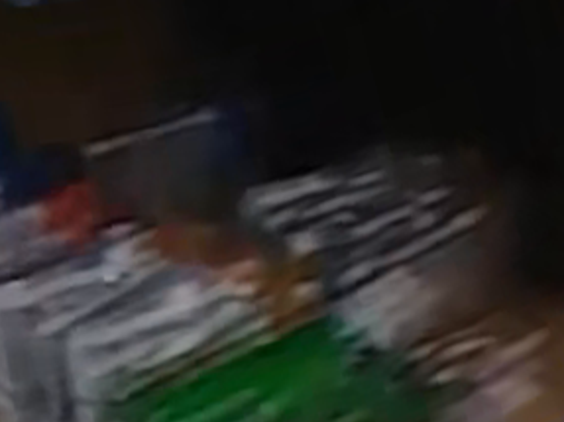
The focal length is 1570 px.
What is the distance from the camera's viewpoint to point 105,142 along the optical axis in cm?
82.7

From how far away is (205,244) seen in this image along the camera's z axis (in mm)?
700

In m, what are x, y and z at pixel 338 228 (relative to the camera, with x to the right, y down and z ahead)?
(0.027, 0.008, 0.738)

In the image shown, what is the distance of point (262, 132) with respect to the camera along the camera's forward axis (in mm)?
896

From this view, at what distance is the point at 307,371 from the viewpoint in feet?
2.118

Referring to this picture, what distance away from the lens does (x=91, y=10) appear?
0.700 metres

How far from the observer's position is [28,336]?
0.649m

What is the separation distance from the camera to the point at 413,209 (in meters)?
0.766

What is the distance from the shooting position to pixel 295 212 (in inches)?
29.41

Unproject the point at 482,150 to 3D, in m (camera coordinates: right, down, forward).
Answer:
(0.096, -0.029, 0.753)

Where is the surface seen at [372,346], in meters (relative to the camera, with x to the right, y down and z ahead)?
(0.037, 0.056, 0.653)

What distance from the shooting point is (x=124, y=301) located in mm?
671
